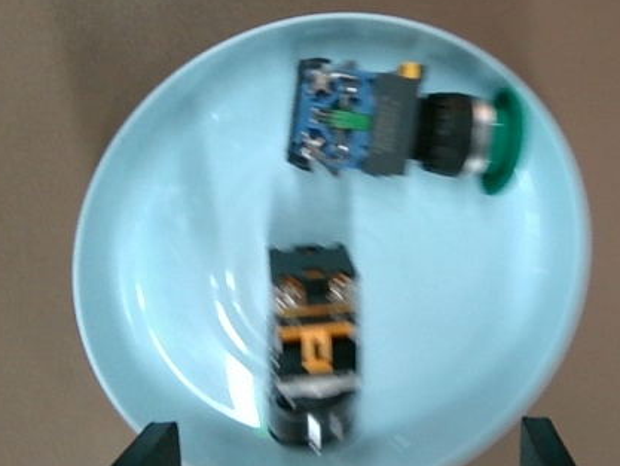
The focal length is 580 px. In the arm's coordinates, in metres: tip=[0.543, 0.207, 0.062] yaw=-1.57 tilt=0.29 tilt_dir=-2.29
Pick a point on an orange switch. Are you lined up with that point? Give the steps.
Orange switch: at (311, 341)
Going straight down, the gripper lands at: (335, 365)
Error right in the image ≈ -0.008 m
Error up in the image ≈ 0.009 m
Image right, in the arm's axes = (cos(yaw), sin(yaw)) = (cos(-1.57), sin(-1.57)) = (0.001, -1.000)
Image up, in the arm's axes = (-sin(yaw), cos(yaw)) = (1.000, 0.001)
Move = error right × image right + error up × image up = -0.008 × (0.001, -1.000) + 0.009 × (1.000, 0.001) = (0.009, 0.008) m
Goal = tip + move = (0.543, 0.207) + (0.009, 0.008) = (0.552, 0.215) m
Length of the move = √(0.009² + 0.008²) = 0.012 m
Lined up (within 0.02 m)? 0.012 < 0.02, so yes
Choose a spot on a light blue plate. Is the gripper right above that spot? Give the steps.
Light blue plate: at (475, 297)
Going straight down, the gripper lands at: (335, 365)
Error right in the image ≈ 0.063 m
Error up in the image ≈ 0.004 m
Image right, in the arm's axes = (cos(yaw), sin(yaw)) = (cos(-1.57), sin(-1.57)) = (0.001, -1.000)
Image up, in the arm's axes = (-sin(yaw), cos(yaw)) = (1.000, 0.001)
Move = error right × image right + error up × image up = 0.063 × (0.001, -1.000) + 0.004 × (1.000, 0.001) = (0.004, -0.063) m
Goal = tip + move = (0.543, 0.207) + (0.004, -0.063) = (0.547, 0.144) m
Length of the move = √(0.004² + (-0.063)²) = 0.063 m
Lined up (within 0.02 m)? 0.063 ≥ 0.02, so no
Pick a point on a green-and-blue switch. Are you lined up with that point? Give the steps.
Green-and-blue switch: at (385, 130)
Going straight down, the gripper lands at: (335, 365)
Error right in the image ≈ 0.020 m
Error up in the image ≈ 0.079 m
Image right, in the arm's axes = (cos(yaw), sin(yaw)) = (cos(-1.57), sin(-1.57)) = (0.001, -1.000)
Image up, in the arm's axes = (-sin(yaw), cos(yaw)) = (1.000, 0.001)
Move = error right × image right + error up × image up = 0.020 × (0.001, -1.000) + 0.079 × (1.000, 0.001) = (0.079, -0.020) m
Goal = tip + move = (0.543, 0.207) + (0.079, -0.020) = (0.622, 0.187) m
Length of the move = √(0.079² + (-0.020)²) = 0.081 m
Lined up (within 0.02 m)? 0.081 ≥ 0.02, so no
